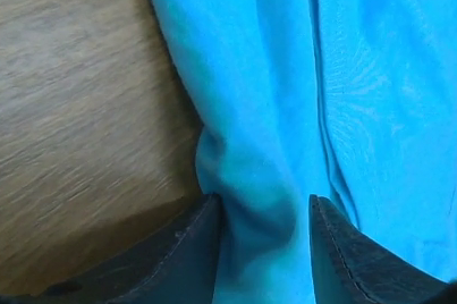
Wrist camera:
Does moving the gripper forward 1.3 inches result in the fingertips stopping short of the cloth near (321,20)? True or false? true
Looking at the image, is the cloth near (321,20) to the left or to the right of the gripper's fingertips? right
